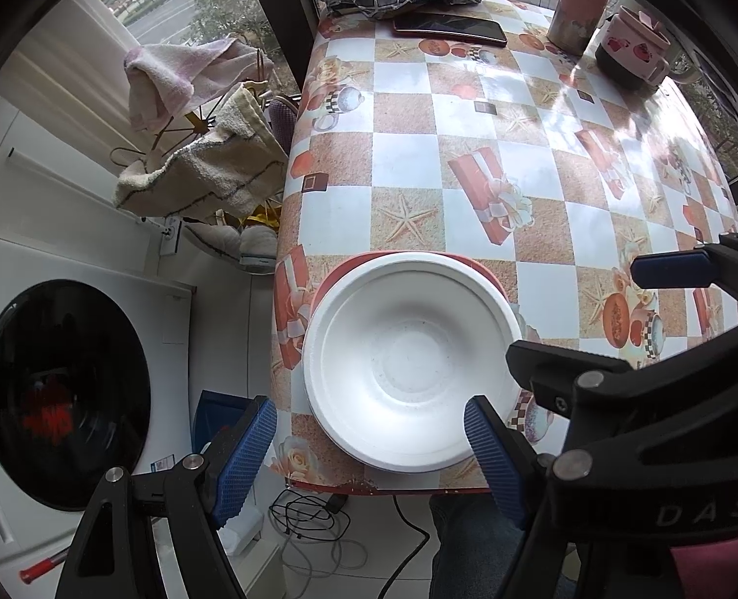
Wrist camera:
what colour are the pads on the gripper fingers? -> dark blue
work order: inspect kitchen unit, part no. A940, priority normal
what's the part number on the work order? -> A940
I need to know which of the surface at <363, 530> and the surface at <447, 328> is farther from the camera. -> surface at <363, 530>
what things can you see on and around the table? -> bowl, phone, cups, towels, cables, white machine with a round door
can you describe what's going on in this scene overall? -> a black gripper with blue pads is reaching toward a white bowl near the edge of a table with a patterned checkered cover. there's a phone and some cups farther back on the table. to the left you can see towels hanging by a window and a white machine with a round dark door.
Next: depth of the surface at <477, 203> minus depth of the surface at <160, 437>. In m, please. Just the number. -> -0.366
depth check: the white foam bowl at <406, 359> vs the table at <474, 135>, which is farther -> table
